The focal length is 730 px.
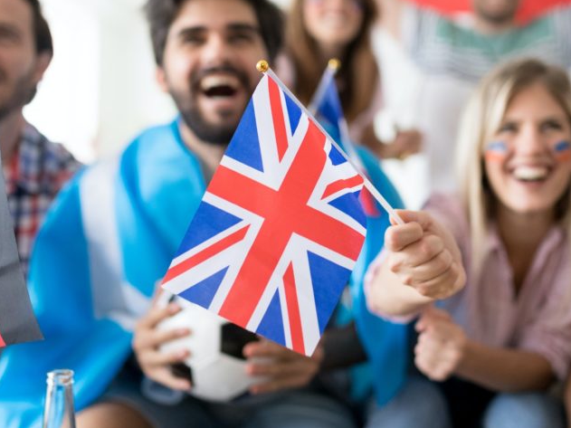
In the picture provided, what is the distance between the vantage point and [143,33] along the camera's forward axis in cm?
670

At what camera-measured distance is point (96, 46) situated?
21.5 feet

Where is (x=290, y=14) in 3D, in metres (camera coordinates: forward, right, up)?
(2.17, 0.02, 0.60)

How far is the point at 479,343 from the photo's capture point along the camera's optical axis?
125cm

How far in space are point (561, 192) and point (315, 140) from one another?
690mm

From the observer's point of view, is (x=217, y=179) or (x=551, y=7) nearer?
(x=217, y=179)

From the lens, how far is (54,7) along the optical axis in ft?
19.9

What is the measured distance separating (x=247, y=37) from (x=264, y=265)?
2.16 ft

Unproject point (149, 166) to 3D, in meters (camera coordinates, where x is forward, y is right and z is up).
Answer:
(1.44, -0.26, 0.09)

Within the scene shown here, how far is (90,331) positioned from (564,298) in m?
0.89

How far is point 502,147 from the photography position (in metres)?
1.42

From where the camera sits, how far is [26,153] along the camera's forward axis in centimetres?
165

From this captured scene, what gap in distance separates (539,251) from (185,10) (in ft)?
2.80

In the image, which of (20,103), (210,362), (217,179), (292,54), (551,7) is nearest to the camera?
(217,179)

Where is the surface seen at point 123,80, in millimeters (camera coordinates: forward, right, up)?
(6705, -1455, 1210)

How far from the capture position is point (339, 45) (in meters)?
2.12

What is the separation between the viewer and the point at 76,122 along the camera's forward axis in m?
6.49

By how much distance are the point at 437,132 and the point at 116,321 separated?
4.48ft

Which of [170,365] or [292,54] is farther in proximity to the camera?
[292,54]

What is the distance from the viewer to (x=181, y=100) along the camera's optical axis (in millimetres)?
1428

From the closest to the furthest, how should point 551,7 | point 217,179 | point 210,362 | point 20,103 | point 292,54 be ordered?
point 217,179, point 210,362, point 20,103, point 292,54, point 551,7

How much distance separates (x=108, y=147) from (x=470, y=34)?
4784mm

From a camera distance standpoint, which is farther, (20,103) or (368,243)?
(20,103)
